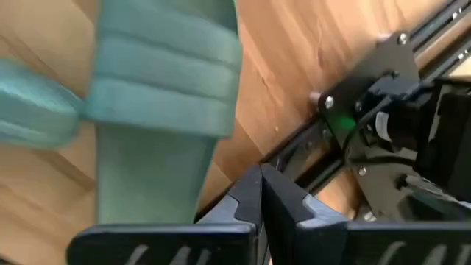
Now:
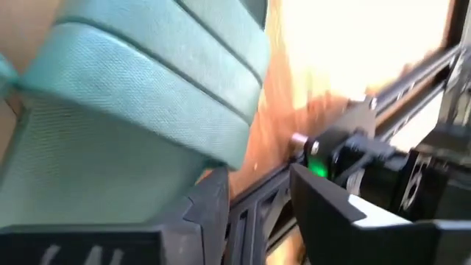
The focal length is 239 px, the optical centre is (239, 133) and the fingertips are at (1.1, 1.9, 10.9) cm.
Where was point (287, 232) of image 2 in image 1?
[330, 175]
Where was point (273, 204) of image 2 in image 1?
[290, 160]
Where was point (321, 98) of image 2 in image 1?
[337, 49]
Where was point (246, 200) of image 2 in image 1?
[273, 159]
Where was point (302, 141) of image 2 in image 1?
[317, 99]
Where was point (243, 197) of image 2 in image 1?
[271, 156]
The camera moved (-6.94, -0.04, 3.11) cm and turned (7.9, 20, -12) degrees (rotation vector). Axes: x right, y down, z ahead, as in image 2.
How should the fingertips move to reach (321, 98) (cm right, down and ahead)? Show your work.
In image 1: (337, 49)
Lens distortion: small
Corrected for the turn = (337, 49) rotated by (-7.9, -20, 12) degrees = (258, 101)
Parallax in x = 258 - 321 = -63 px
Pixels from centre = 258 - 239 = 19 px
Depth = (focal length · move right - pixels from centre · move ahead) / parallax = (239 · (-6.94) - 19 · 3.11) / (-63) = (-1658.66 - 59.09) / (-63) = -1717.75 / (-63) = 27.3 cm
Right of the camera = (x - centre x) · depth / focal length = (321 - 239) · 27.3 / 239 = 9.4 cm
Down from the camera = (y - centre y) · depth / focal length = (98 - 133) · 27.3 / 239 = -4.0 cm
From the fingertips = (right, down, depth) - fingertips = (9.4, -4.0, 27.3) - (1.1, 1.9, 10.9) = (8.3, -5.9, 16.4) cm
Would the fingertips close on that exact spot? no
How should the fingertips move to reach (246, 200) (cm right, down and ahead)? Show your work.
In image 1: (273, 159)
Lens distortion: small
Corrected for the turn = (273, 159) rotated by (-7.9, -20, 12) degrees = (179, 192)
Parallax in x = 179 - 246 = -67 px
Pixels from centre = 179 - 239 = -60 px
Depth = (focal length · move right - pixels from centre · move ahead) / parallax = (239 · (-6.94) - (-60) · 3.11) / (-67) = (-1658.66 - (-186.6)) / (-67) = -1472.06 / (-67) = 22.0 cm
Right of the camera = (x - centre x) · depth / focal length = (246 - 239) · 22.0 / 239 = 0.6 cm
Down from the camera = (y - centre y) · depth / focal length = (200 - 133) · 22.0 / 239 = 6.2 cm
From the fingertips = (right, down, depth) - fingertips = (0.6, 6.2, 22.0) - (1.1, 1.9, 10.9) = (-0.5, 4.3, 11.1) cm
Would the fingertips close on that exact spot? no
